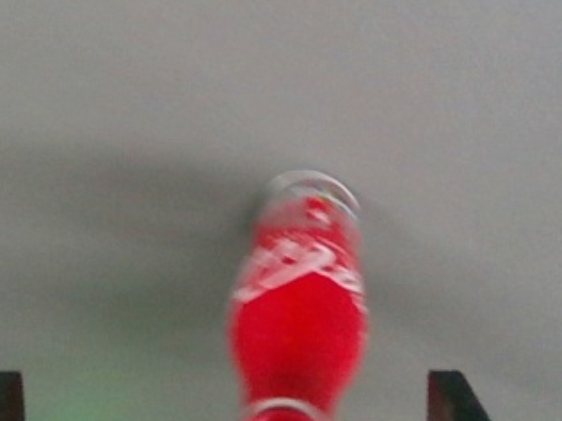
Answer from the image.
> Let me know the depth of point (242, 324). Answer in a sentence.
That's 24.6 centimetres.
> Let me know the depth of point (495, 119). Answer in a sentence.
That's 34.0 centimetres.
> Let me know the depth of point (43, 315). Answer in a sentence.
That's 39.5 centimetres.
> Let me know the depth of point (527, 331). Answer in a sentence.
That's 38.2 centimetres.
